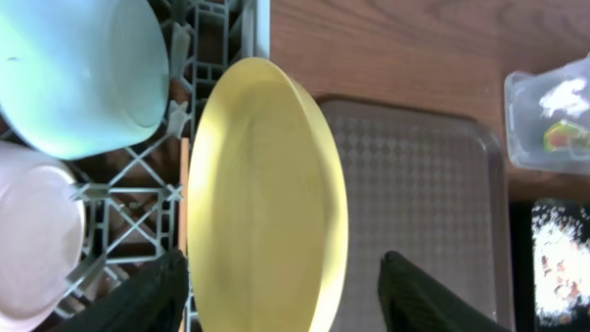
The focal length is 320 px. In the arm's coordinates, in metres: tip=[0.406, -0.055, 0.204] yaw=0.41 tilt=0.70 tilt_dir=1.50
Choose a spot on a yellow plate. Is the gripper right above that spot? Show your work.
Yellow plate: at (269, 230)
Spot straight below the gripper: (199, 229)
Offset right in the picture: about 0.032 m
Offset up in the picture: about 0.004 m
Picture right, in the arm's axes = (cos(yaw), sin(yaw)) = (cos(0.41), sin(0.41)) = (0.917, 0.399)
Picture up, in the arm's axes = (-sin(yaw), cos(yaw)) = (-0.399, 0.917)
Move = offset right * picture right + offset up * picture up = 0.032 * (0.917, 0.399) + 0.004 * (-0.399, 0.917) = (0.028, 0.016) m
Goal = tip + move = (0.406, -0.055) + (0.028, 0.016) = (0.434, -0.039) m
Distance to move = sqrt(0.028^2 + 0.016^2) = 0.032 m
Lined up (within 0.02 m)? 0.032 >= 0.02, so no
